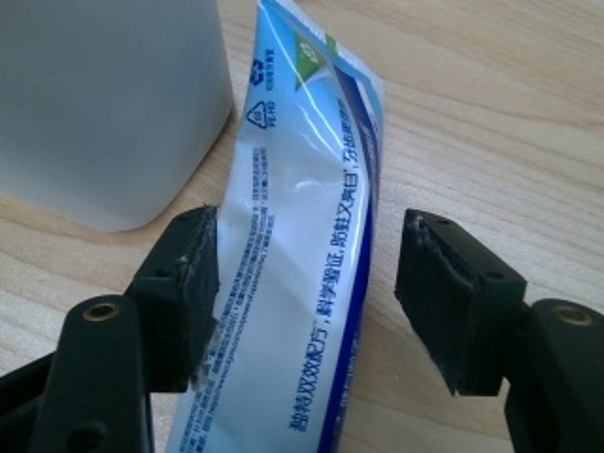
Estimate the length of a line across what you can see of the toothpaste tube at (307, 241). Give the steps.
True span ≈ 3.6 cm
Endpoints: (219, 223), (369, 254)
Span in pixels = √((369 - 219)² + (254 - 223)²) = 153 px
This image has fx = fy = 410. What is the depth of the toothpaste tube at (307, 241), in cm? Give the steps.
Depth = focal length × true span / span in pixels = 410 × 3.6 / 153 = 9.6 cm
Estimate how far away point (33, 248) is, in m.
0.135
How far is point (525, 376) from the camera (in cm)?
6.7
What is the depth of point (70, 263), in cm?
13.3
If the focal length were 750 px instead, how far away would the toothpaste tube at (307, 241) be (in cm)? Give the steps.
Depth = focal length × true span / span in pixels = 750 × 3.6 / 153 = 17.6 cm
